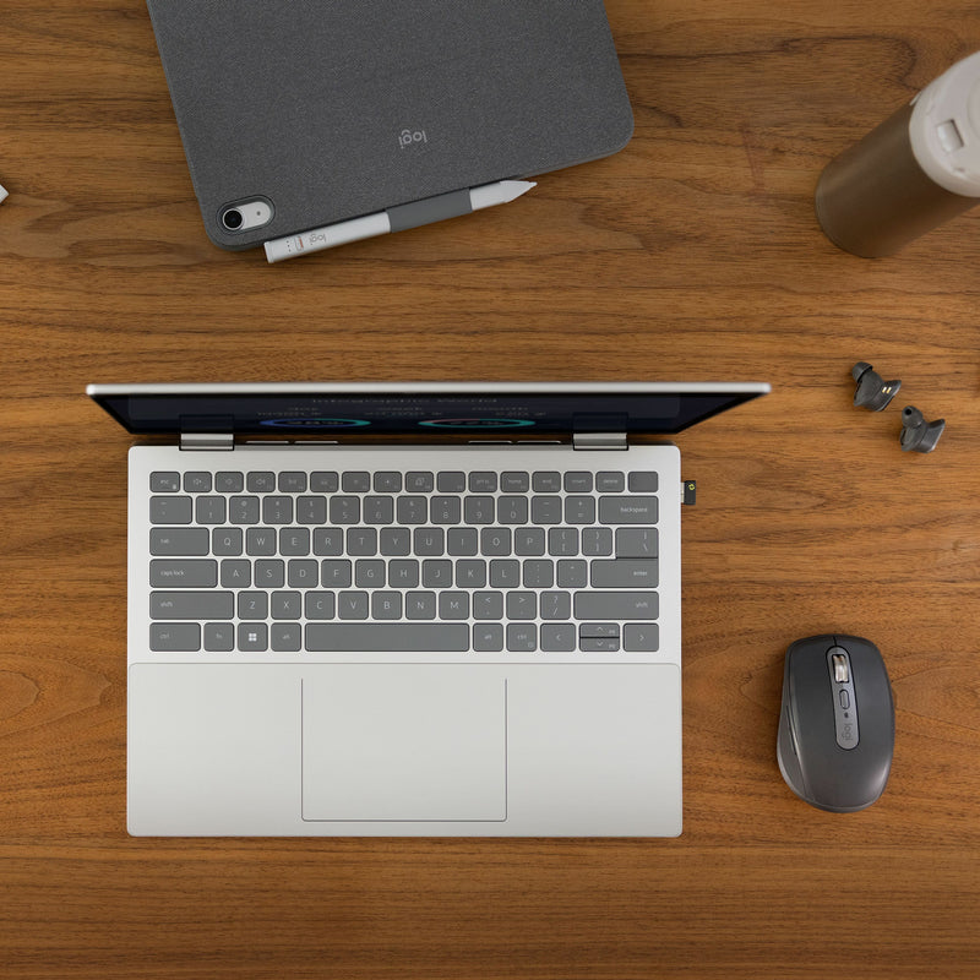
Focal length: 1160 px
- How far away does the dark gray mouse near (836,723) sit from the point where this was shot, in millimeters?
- Roughly 651mm.
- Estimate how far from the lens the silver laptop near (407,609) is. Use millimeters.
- It's roughly 661mm from the lens.
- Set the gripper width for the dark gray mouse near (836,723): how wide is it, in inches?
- It's about 2.5in across.
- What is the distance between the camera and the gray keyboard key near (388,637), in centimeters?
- I'd say 66.0cm.
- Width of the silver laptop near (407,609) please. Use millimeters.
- About 311mm, judging by the image.
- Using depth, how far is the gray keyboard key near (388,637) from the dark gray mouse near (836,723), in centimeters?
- Looks like 25.6cm.
